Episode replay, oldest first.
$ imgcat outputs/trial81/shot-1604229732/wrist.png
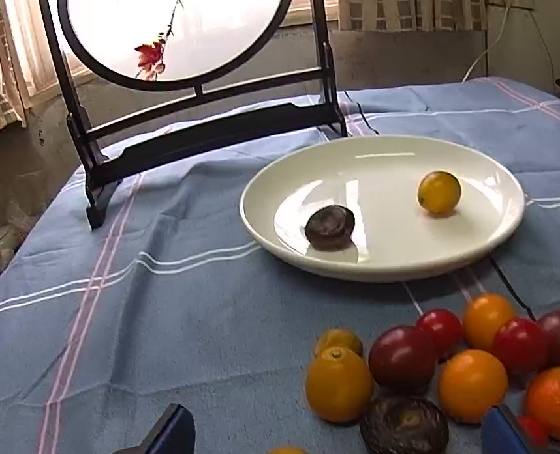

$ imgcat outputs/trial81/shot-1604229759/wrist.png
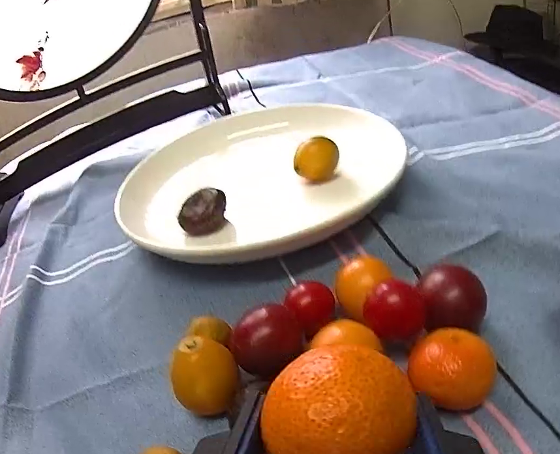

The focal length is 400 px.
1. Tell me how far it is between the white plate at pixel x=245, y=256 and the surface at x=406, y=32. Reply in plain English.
Approximately 1.238 meters.
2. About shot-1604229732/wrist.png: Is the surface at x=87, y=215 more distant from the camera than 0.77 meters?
Nope.
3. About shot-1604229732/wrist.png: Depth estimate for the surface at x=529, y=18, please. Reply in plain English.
1.060 meters, roughly.
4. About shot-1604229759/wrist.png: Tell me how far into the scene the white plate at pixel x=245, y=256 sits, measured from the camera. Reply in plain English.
I'd say 0.259 meters.
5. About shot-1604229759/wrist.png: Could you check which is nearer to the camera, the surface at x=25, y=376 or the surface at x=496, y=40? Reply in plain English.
The surface at x=25, y=376 is closest.
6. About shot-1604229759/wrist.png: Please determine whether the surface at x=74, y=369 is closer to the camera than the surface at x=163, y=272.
Yep.
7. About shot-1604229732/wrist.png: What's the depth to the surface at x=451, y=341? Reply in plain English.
It's about 0.213 meters away.
